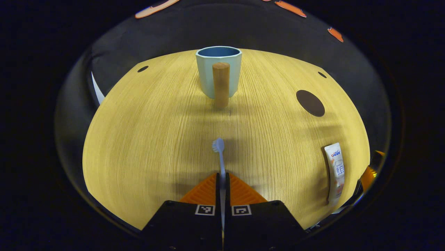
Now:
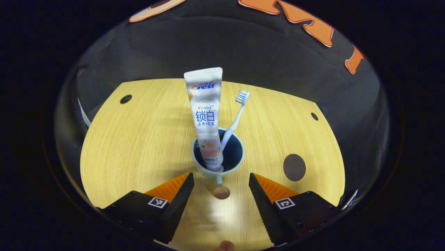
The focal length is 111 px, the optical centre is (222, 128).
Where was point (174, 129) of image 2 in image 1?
[188, 75]
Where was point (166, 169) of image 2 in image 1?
[177, 100]
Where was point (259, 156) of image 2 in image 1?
[269, 87]
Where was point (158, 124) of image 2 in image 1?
[174, 75]
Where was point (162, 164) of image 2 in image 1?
[173, 97]
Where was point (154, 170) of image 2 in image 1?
[165, 103]
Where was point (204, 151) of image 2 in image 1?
moved
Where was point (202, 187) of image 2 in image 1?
[212, 109]
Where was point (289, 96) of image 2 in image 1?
[293, 58]
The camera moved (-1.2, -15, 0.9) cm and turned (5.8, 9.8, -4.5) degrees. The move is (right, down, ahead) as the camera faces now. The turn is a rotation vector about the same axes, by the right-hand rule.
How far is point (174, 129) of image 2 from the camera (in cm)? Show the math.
In image 1: (188, 75)
Lens distortion: too large to triangulate
Depth by eye ≈ 25.0 cm
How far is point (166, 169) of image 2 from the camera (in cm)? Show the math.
In image 1: (177, 100)
Lens distortion: too large to triangulate
Depth by eye ≈ 19.2 cm
